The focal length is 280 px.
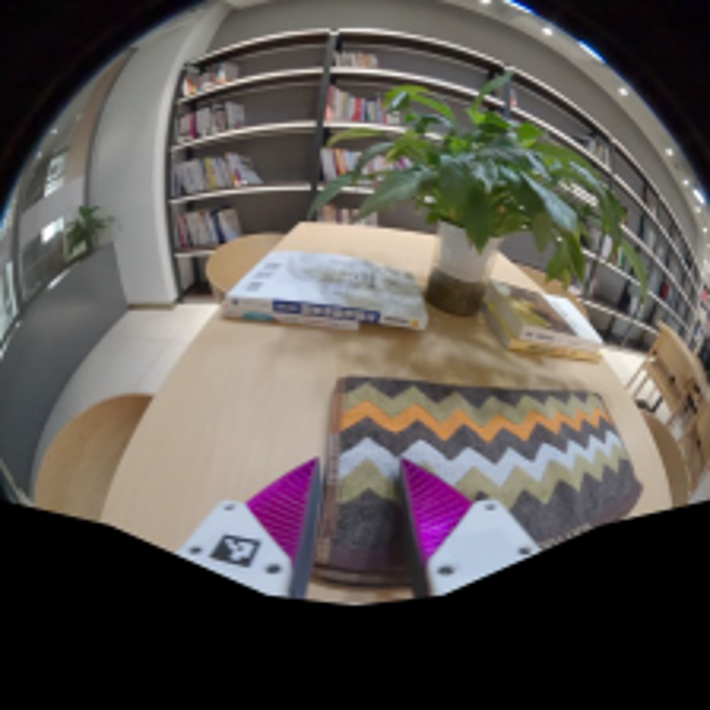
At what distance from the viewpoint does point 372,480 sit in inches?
7.23

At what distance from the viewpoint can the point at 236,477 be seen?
0.181 meters

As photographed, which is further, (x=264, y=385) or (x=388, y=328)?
(x=388, y=328)

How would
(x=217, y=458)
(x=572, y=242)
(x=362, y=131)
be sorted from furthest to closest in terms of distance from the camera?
1. (x=362, y=131)
2. (x=572, y=242)
3. (x=217, y=458)

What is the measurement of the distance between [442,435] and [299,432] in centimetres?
11.9

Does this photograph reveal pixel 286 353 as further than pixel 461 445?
Yes

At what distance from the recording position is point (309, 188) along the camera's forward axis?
1426 millimetres

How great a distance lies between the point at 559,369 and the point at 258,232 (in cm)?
205.2

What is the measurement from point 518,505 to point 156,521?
0.275 metres

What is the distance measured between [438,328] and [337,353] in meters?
0.151

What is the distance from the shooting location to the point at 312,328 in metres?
0.342

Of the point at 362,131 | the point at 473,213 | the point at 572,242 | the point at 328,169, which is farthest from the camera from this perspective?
the point at 328,169

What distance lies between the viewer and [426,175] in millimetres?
259

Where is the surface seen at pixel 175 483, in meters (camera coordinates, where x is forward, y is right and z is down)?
(0.165, -0.141, 0.101)

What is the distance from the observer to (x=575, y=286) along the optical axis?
5.776 ft

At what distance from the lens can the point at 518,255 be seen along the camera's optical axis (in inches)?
73.74

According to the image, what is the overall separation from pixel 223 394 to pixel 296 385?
0.240 ft

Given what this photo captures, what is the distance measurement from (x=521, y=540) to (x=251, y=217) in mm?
2168

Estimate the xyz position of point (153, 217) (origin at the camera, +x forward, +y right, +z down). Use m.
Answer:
(1.341, -1.402, -0.951)

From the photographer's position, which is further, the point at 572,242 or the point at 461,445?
the point at 572,242

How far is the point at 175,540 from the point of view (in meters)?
0.127

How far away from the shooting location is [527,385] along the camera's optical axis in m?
0.290

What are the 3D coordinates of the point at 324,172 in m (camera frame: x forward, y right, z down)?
(1.426, -0.188, -1.108)
